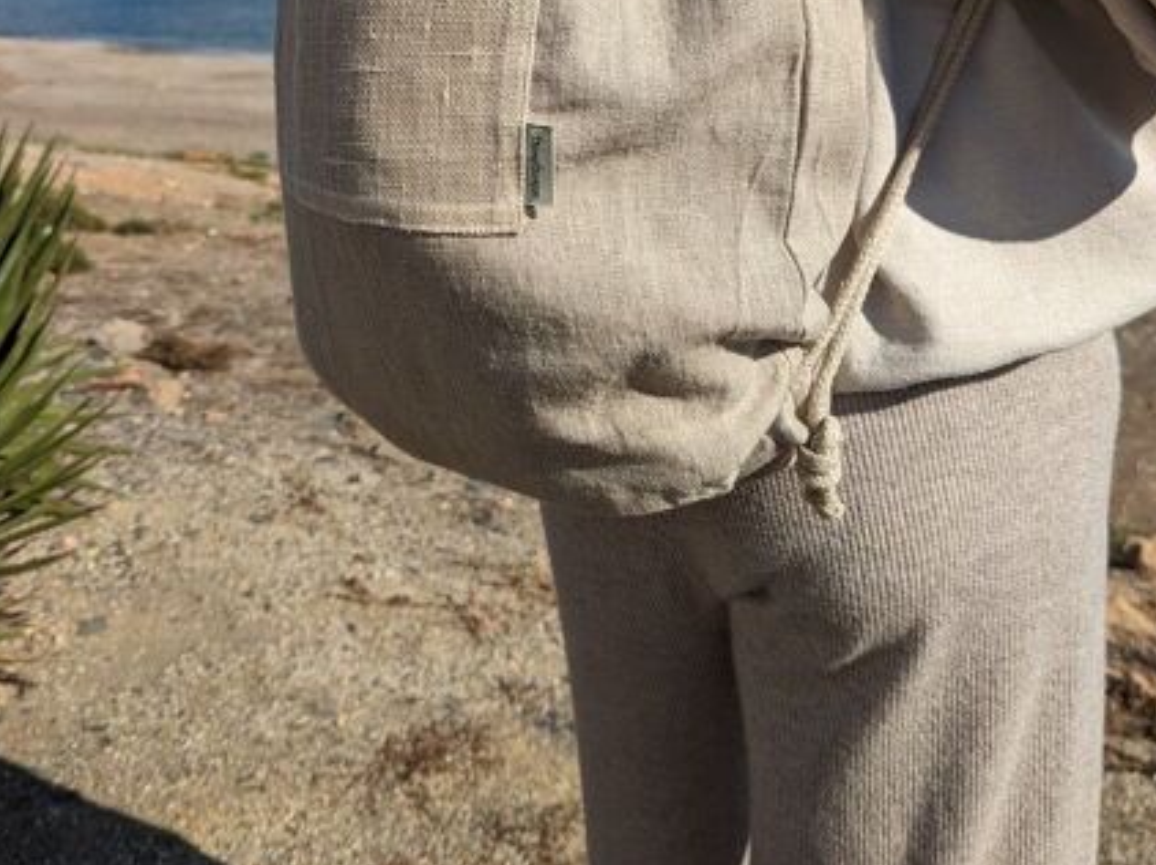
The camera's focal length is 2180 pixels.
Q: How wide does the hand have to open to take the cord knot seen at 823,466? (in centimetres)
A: approximately 1.7 centimetres
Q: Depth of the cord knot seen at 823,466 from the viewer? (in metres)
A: approximately 0.832 metres
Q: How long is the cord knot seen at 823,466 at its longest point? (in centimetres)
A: approximately 3.8 centimetres
